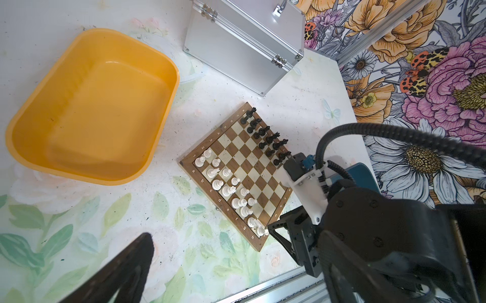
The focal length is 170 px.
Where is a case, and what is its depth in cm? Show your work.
Location: (237, 50)
Endpoints: (184, 44), (303, 49)
Size in the image = sqrt((303 - 184)^2 + (49 - 44)^2) = 119 px
Physical size: about 28.4 cm
Depth = focal length * physical size / size in the image = 170 * 28.4 / 119 = 40.6 cm
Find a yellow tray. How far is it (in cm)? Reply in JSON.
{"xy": [105, 110], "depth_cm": 31.4}
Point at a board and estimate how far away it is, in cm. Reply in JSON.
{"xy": [252, 162], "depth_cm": 41.1}
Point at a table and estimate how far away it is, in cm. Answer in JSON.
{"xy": [78, 223], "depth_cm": 25.6}
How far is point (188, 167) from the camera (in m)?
0.338
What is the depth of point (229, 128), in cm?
41.0
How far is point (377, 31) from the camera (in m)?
0.722
